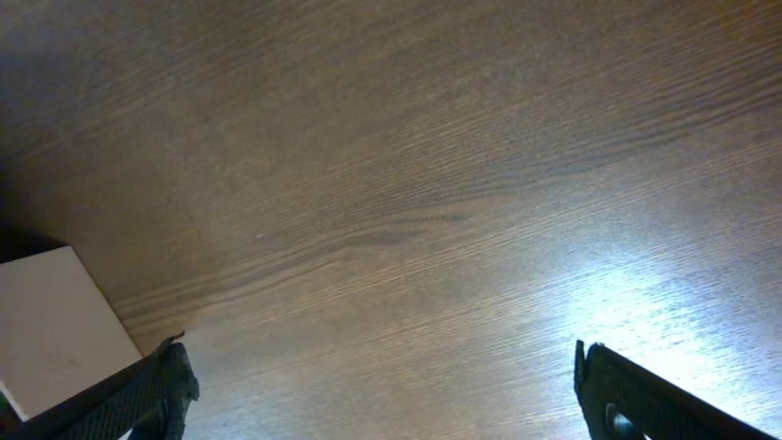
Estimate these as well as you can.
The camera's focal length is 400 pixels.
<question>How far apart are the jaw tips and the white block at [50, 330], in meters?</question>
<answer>0.336 metres</answer>
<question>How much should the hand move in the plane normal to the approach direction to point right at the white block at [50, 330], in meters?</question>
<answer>left 0.261 metres, then down 0.133 metres</answer>
